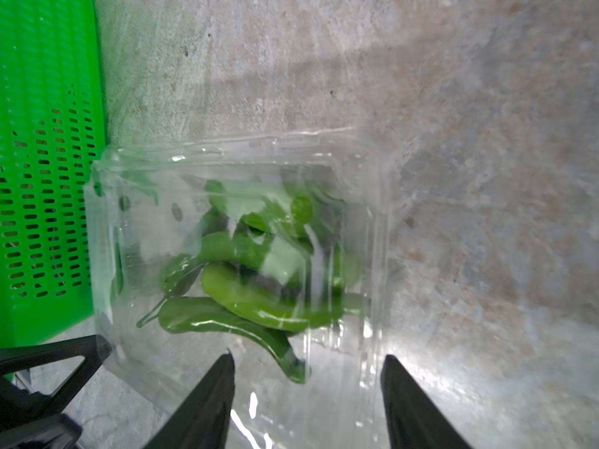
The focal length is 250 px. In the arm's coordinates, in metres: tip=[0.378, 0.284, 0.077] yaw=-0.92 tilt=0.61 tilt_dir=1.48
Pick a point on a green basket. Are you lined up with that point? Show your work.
Green basket: at (37, 139)
Where the gripper would land if it went straight down: (362, 308)
Gap right in the picture ~ -0.249 m
Gap up in the picture ~ 0.105 m
Picture right, in the arm's axes = (cos(yaw), sin(yaw)) = (cos(-0.92), sin(-0.92)) = (0.606, -0.796)
Picture up, in the arm's axes = (-sin(yaw), cos(yaw)) = (0.796, 0.606)
Move = gap right * picture right + gap up * picture up = -0.249 * (0.606, -0.796) + 0.105 * (0.796, 0.606) = (-0.067, 0.262) m
Goal = tip + move = (0.378, 0.284) + (-0.067, 0.262) = (0.311, 0.546) m
Distance to move = sqrt((-0.067)**2 + 0.262**2) = 0.270 m
Lined up (within 0.02 m)? 0.270 >= 0.02, so no
